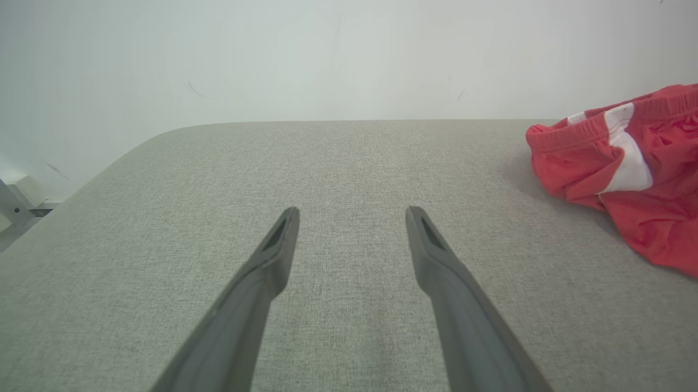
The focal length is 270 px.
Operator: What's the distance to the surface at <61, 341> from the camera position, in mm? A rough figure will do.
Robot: 166
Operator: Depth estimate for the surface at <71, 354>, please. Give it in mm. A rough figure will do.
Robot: 160
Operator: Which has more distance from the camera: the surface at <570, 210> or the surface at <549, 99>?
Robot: surface at <549, 99>
